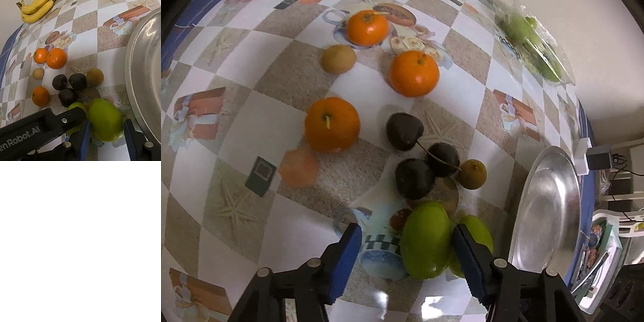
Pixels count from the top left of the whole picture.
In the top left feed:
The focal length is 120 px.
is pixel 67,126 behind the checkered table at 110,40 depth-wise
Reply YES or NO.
NO
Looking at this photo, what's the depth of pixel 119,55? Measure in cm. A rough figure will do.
I'd estimate 17 cm.
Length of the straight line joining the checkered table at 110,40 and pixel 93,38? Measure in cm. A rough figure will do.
That's roughly 4 cm.
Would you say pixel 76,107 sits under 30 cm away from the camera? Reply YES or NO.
YES
